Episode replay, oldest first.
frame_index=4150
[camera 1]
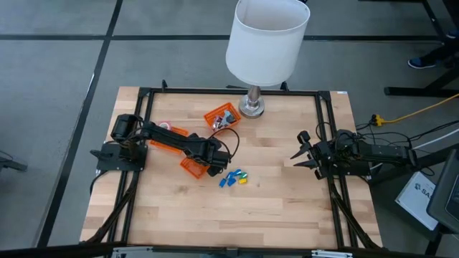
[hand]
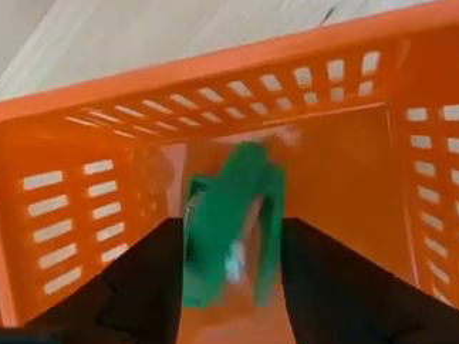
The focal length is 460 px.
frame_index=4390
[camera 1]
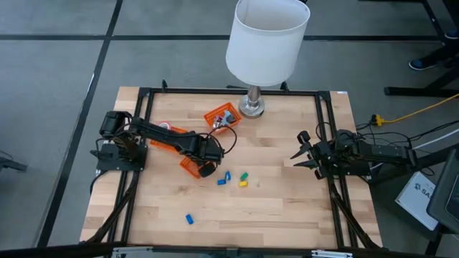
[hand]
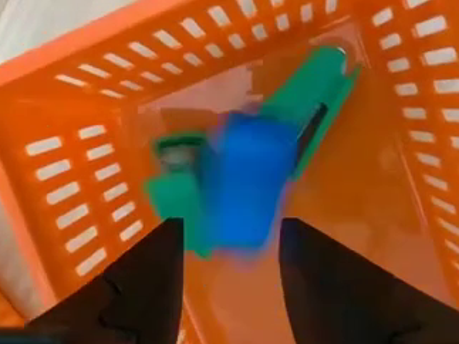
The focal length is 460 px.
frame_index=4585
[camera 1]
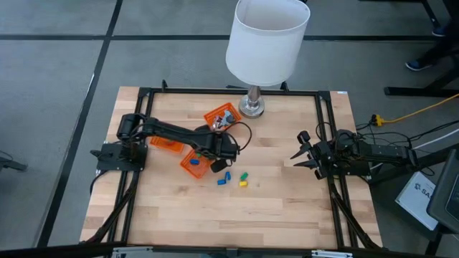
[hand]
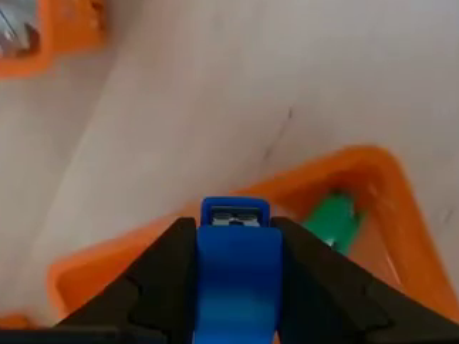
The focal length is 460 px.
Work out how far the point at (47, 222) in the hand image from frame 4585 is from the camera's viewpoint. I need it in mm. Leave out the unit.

211

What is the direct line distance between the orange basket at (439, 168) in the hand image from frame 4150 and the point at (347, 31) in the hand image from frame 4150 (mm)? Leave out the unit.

48

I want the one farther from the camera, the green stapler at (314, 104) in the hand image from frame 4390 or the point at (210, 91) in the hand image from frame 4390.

point at (210, 91) in the hand image from frame 4390

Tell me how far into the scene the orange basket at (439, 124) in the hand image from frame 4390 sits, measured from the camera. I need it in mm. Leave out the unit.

124

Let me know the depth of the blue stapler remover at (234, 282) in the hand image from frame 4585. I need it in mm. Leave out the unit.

86

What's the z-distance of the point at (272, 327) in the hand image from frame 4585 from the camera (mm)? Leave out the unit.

89

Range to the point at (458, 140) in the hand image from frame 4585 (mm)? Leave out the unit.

162

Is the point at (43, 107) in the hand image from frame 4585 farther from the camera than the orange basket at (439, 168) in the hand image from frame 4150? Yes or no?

yes

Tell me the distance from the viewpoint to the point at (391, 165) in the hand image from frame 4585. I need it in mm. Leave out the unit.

165

